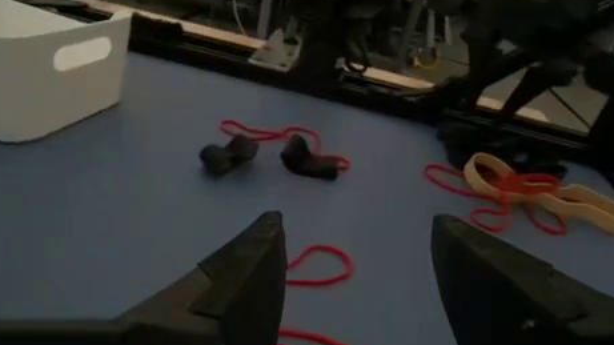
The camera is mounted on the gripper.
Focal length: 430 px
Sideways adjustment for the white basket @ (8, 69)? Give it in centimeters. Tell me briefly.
From here, 21.6 centimetres to the left.
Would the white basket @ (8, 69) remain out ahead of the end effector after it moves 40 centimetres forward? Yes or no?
no
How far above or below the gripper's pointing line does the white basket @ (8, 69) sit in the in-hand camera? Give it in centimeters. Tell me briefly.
About 1.6 centimetres up.
